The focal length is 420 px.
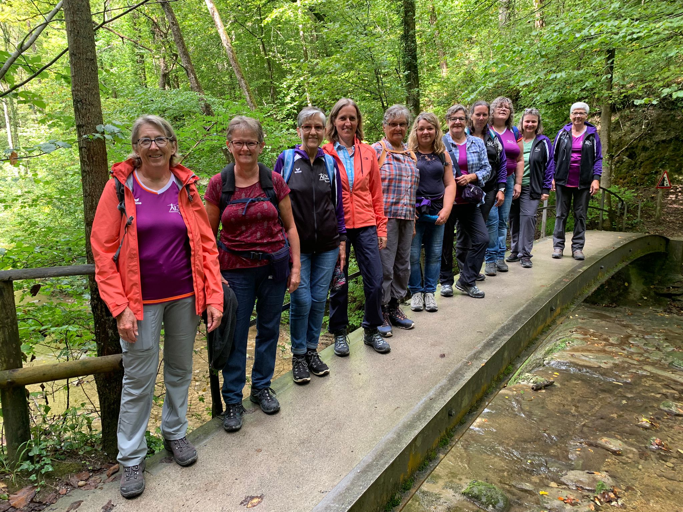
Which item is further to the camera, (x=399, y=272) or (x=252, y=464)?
(x=399, y=272)

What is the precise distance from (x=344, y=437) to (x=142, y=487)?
121 centimetres

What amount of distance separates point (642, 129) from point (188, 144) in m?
17.0

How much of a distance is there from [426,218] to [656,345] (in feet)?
12.3

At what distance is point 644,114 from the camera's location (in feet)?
52.5

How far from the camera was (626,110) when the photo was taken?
16.5 meters

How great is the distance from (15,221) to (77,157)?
2.54 meters

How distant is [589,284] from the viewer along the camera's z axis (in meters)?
6.93

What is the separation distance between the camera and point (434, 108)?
18469 millimetres

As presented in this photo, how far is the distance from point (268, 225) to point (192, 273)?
24.5 inches

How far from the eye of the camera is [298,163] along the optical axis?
10.5 feet

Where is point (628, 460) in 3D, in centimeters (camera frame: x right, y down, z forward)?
(218, 156, 316)

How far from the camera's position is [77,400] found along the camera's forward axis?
616cm

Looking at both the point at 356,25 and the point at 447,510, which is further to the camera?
the point at 356,25

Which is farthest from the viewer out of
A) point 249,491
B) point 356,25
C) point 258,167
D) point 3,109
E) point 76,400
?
point 3,109

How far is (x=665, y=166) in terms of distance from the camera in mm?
15148

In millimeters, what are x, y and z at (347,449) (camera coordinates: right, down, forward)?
(39, 1231, 2637)

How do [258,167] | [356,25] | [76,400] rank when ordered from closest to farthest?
1. [258,167]
2. [76,400]
3. [356,25]

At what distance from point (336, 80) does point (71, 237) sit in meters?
7.57

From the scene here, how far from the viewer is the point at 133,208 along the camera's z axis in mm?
2234

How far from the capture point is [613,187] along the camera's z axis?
15195mm

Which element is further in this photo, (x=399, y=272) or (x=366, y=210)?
(x=399, y=272)

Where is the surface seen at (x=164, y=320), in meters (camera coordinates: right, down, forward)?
(-1.05, 0.38, 2.46)
